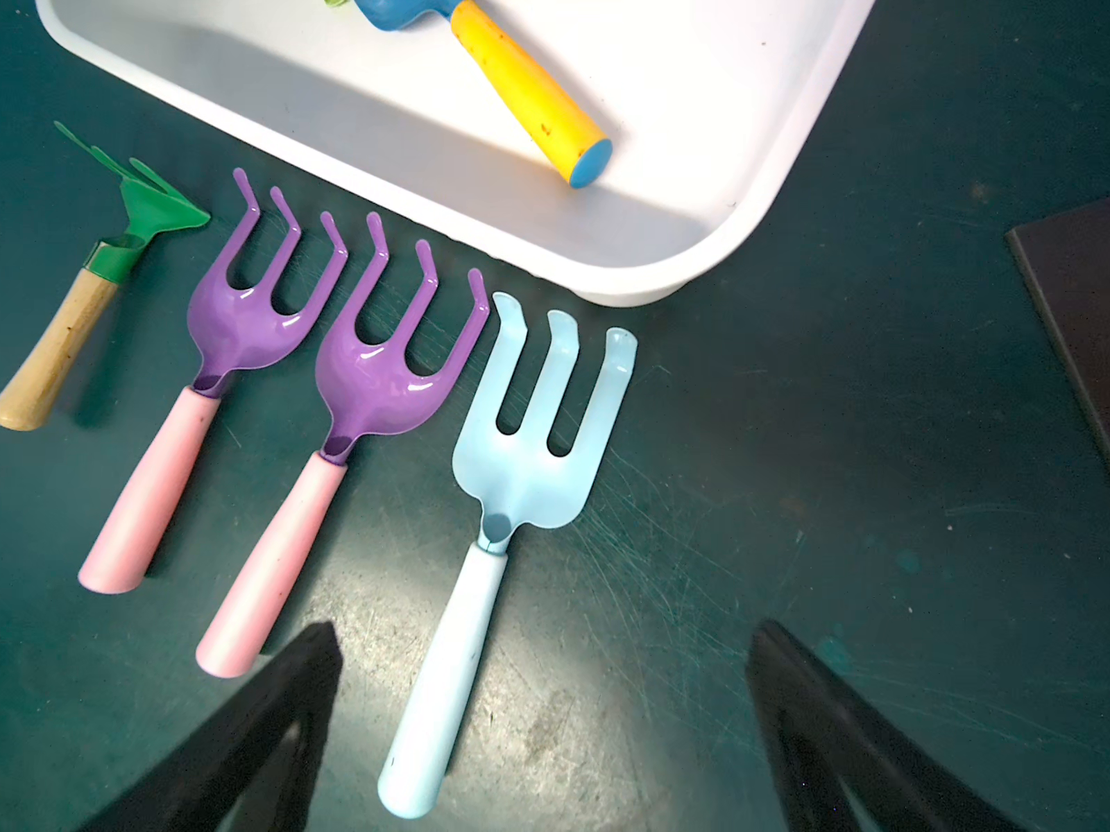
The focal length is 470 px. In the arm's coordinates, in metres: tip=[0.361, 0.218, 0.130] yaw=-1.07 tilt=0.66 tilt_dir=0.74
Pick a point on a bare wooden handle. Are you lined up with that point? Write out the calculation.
Bare wooden handle: at (22, 408)
Spot straight below the gripper: (581, 568)
Offset right in the image ≈ -0.303 m
Offset up in the image ≈ 0.069 m
Image right, in the arm's axes = (cos(yaw), sin(yaw)) = (cos(-1.07), sin(-1.07)) = (0.480, -0.877)
Image up, in the arm's axes = (-sin(yaw), cos(yaw)) = (0.877, 0.480)
Move = offset right · image right + offset up · image up = -0.303 · (0.480, -0.877) + 0.069 · (0.877, 0.480) = (-0.085, 0.299) m
Target = tip + move = (0.361, 0.218) + (-0.085, 0.299) = (0.276, 0.517) m
Distance to move = √((-0.085)² + 0.299²) = 0.311 m
Lined up (within 0.02 m)? 0.311 ≥ 0.02, so no
